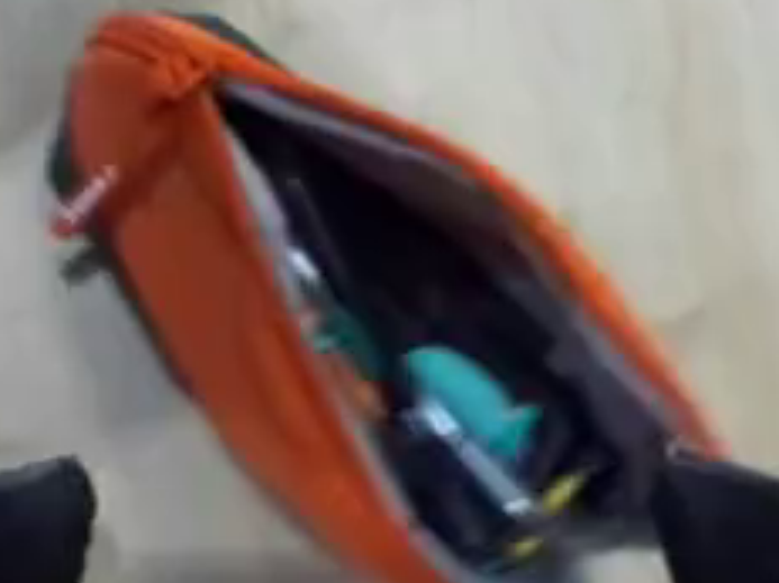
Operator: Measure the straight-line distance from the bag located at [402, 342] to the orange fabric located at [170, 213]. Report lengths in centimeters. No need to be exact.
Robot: 9 cm
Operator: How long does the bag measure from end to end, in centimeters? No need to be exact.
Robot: 22 cm
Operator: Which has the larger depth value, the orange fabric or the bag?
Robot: the bag
